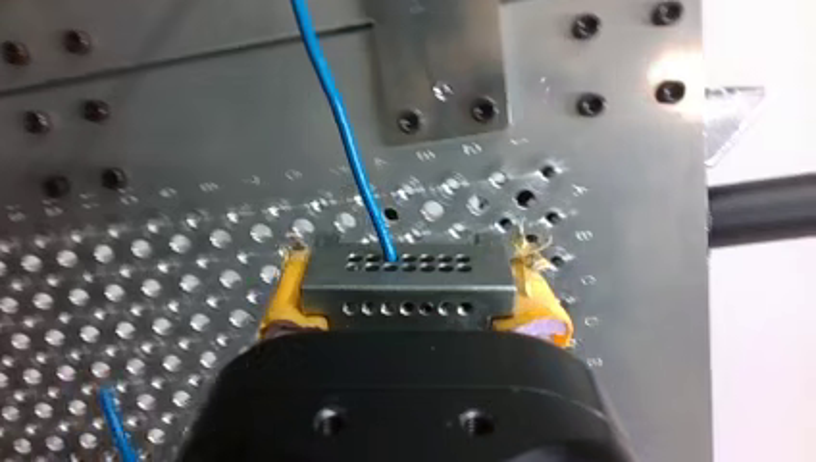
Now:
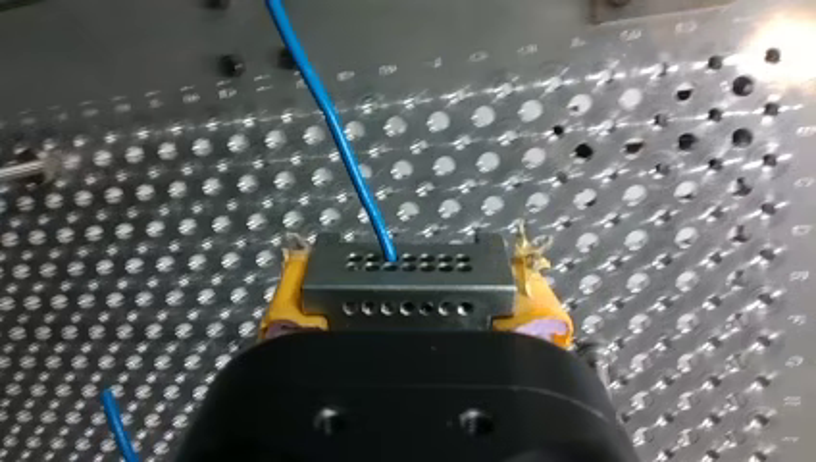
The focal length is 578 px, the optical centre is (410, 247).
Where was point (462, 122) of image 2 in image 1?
[282, 234]
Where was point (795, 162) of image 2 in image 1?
[579, 262]
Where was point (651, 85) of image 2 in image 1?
[446, 199]
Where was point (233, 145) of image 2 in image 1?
[59, 261]
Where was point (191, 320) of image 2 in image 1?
[31, 435]
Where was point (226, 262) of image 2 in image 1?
[61, 376]
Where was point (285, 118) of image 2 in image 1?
[110, 234]
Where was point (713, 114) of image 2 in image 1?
[504, 221]
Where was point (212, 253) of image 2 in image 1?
[47, 367]
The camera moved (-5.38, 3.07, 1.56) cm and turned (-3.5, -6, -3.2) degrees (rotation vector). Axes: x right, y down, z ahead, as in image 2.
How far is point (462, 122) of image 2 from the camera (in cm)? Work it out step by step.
Match in image 1: (282, 234)
Lens distortion: small
With the camera's turn undone = (282, 234) rotated by (3.5, 6, 3.2) degrees = (346, 194)
Disparity in x = 346 - 462 = -116 px
Pixels from centre = 346 - 410 = -64 px
Depth = (focal length * move right - pixels from centre * move ahead) / disparity = (578 * (-5.38) - (-64) * 1.56) / (-116) = (-3109.64 - (-99.84)) / (-116) = -3009.8 / (-116) = 25.9 cm
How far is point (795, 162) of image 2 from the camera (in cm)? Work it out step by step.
Match in image 1: (579, 262)
Lens distortion: small
With the camera's turn undone = (579, 262) rotated by (3.5, 6, 3.2) degrees = (647, 238)
Disparity in x = 647 - 795 = -148 px
Pixels from centre = 647 - 410 = 237 px
Depth = (focal length * move right - pixels from centre * move ahead) / disparity = (578 * (-5.38) - 237 * 1.56) / (-148) = (-3109.64 - 369.72) / (-148) = -3479.36 / (-148) = 23.5 cm
